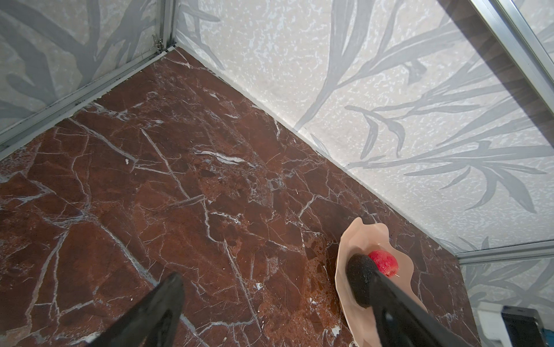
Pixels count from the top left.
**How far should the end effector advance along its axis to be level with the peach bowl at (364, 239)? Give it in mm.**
About 278 mm.

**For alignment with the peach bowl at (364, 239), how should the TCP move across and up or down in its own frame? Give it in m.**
It's 0.208 m to the right and 0.248 m down in the gripper's frame.

